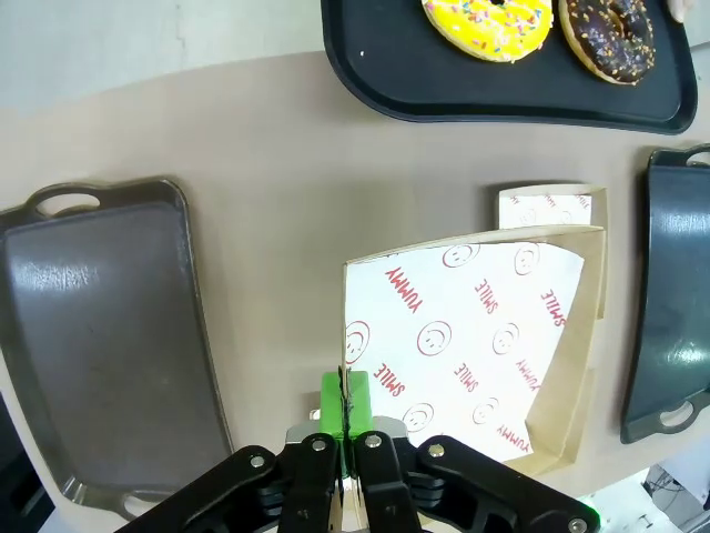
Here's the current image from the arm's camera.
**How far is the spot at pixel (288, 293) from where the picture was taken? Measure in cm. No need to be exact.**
38 centimetres

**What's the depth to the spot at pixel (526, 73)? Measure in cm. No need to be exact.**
35 centimetres

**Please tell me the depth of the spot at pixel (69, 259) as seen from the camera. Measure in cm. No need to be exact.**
35 centimetres

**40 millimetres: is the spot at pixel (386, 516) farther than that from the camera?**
yes

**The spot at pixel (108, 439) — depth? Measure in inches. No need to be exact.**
15 inches

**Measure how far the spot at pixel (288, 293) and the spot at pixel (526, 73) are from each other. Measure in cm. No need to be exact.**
33 centimetres

